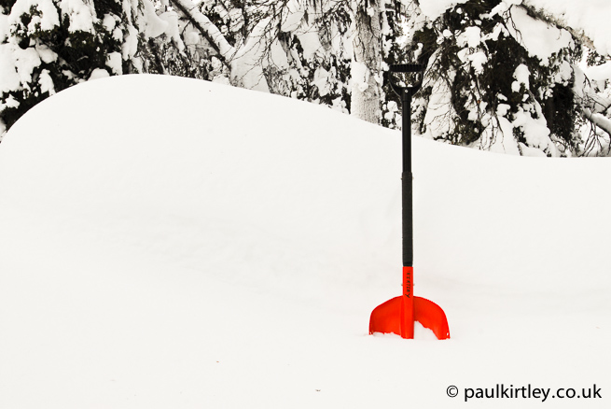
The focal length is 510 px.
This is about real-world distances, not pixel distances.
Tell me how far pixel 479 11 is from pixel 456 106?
3.65 feet

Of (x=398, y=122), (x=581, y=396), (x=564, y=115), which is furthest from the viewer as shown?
(x=398, y=122)

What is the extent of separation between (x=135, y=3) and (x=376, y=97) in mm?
3251

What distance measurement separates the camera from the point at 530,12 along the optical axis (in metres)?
5.12

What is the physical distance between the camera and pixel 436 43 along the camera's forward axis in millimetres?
5961

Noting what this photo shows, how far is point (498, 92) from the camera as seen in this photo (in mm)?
5812

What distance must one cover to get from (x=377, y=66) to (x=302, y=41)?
136 inches

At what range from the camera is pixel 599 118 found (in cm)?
628

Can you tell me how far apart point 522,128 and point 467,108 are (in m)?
0.66

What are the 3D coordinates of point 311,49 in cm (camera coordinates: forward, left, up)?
(910, -10, 279)

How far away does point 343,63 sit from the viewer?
11.7 meters

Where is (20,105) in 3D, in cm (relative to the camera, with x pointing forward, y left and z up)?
(577, 324, 113)

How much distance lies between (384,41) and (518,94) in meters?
4.75

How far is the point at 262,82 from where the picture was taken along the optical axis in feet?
26.6

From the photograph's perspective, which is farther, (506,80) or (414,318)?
(506,80)

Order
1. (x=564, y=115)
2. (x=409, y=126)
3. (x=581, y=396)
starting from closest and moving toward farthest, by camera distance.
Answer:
(x=581, y=396), (x=409, y=126), (x=564, y=115)

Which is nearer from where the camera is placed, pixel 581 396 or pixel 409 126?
pixel 581 396

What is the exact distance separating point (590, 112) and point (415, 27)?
95.7 inches

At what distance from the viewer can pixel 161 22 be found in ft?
24.1

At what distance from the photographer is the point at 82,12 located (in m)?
5.46

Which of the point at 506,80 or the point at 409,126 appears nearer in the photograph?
the point at 409,126

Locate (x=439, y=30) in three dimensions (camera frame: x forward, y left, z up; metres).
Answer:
(5.91, -1.57, 2.03)

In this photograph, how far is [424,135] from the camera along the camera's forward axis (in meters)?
6.99
